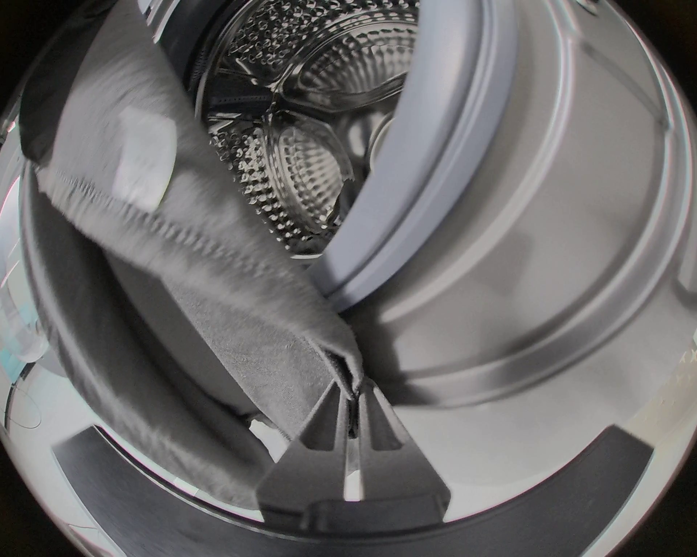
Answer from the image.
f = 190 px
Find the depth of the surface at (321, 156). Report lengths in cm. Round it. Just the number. 33
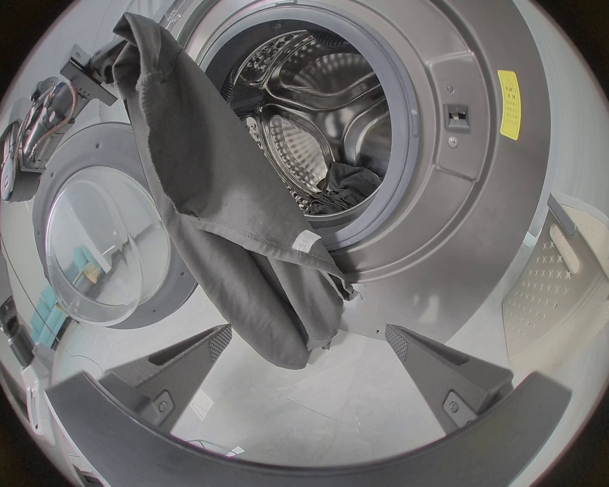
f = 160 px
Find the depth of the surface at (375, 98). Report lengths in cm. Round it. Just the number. 28
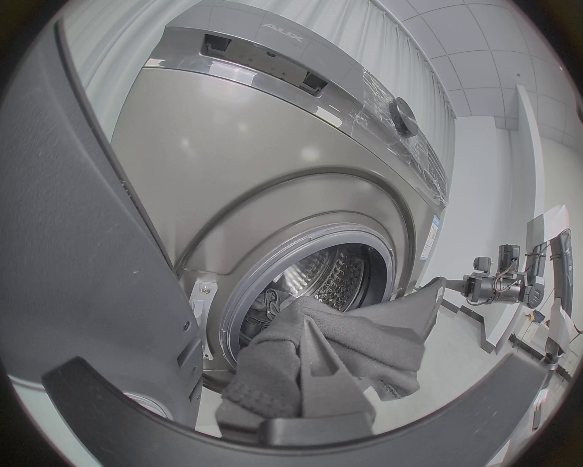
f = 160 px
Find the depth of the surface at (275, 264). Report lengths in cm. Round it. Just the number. 16
